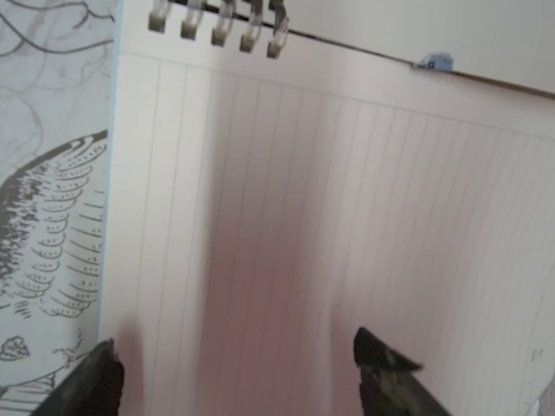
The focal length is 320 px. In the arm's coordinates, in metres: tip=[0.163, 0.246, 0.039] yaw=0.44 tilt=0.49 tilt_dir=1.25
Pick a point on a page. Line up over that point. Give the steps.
Page: pixel (337, 191)
Spot straight below the gripper: (212, 308)
Error right in the picture ≈ 0.050 m
Error up in the picture ≈ 0.042 m
Picture right, in the arm's axes = (cos(yaw), sin(yaw)) = (cos(0.44), sin(0.44)) = (0.905, 0.426)
Picture up, in the arm's axes = (-sin(yaw), cos(yaw)) = (-0.426, 0.905)
Move = error right · picture right + error up · picture up = 0.050 · (0.905, 0.426) + 0.042 · (-0.426, 0.905) = (0.027, 0.059) m
Target = tip + move = (0.163, 0.246) + (0.027, 0.059) = (0.190, 0.305) m
Length of the move = √(0.027² + 0.059²) = 0.065 m
Already lined up (within 0.02 m)? 0.065 ≥ 0.02, so no
